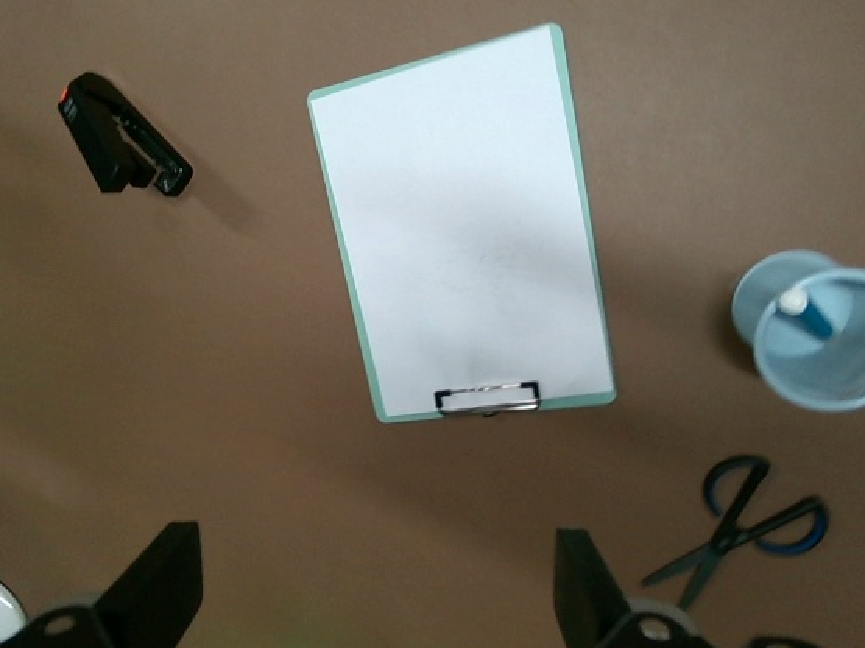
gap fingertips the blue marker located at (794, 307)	303 millimetres
